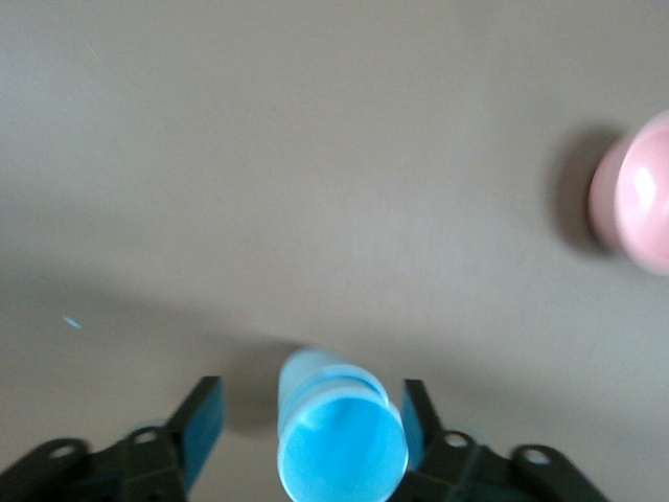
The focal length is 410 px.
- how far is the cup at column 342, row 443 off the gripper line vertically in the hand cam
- 79 millimeters down
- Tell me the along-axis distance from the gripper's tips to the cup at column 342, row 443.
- 111 millimeters
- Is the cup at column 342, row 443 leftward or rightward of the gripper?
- right
